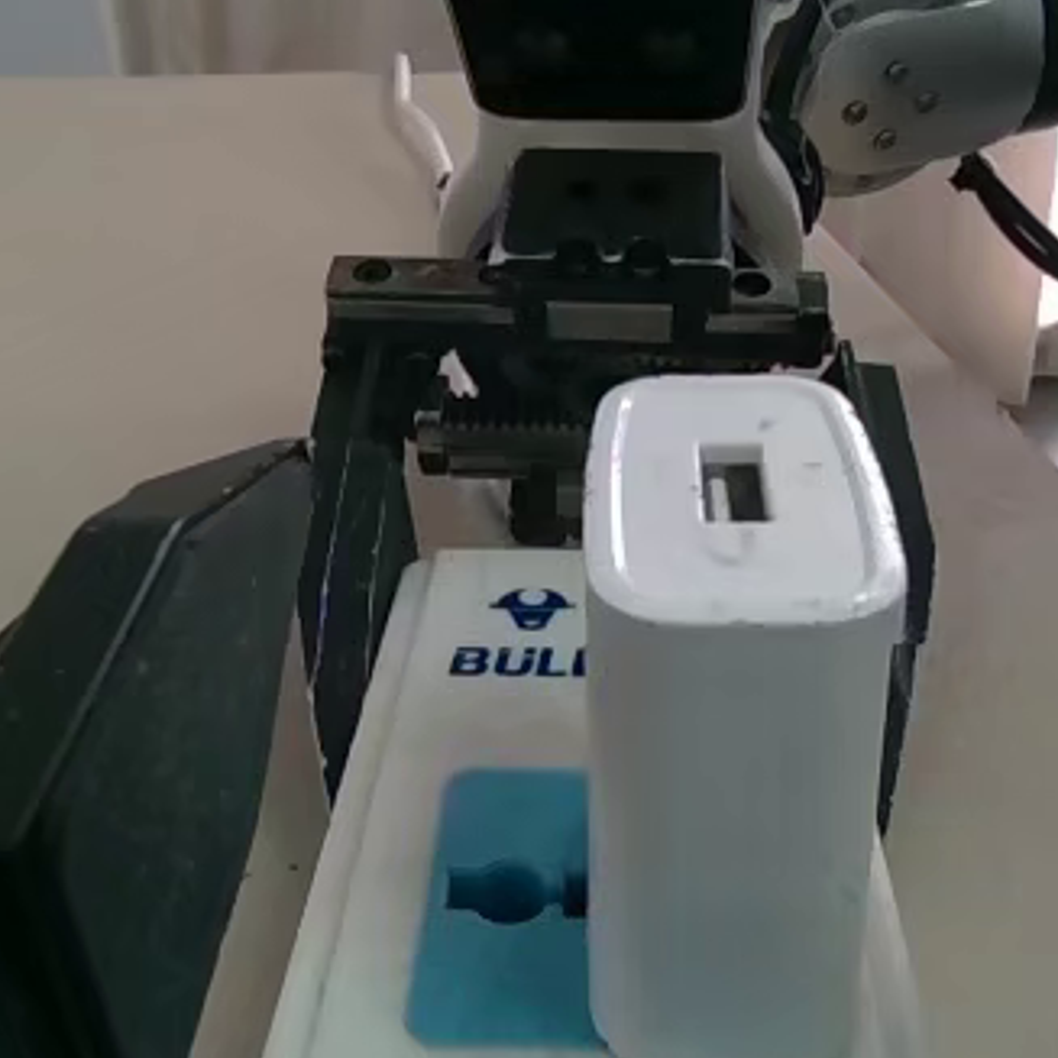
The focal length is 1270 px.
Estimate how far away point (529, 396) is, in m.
0.199
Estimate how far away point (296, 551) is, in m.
0.101
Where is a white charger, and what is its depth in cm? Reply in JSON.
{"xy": [739, 755], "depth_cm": 9.3}
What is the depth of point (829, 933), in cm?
10.0
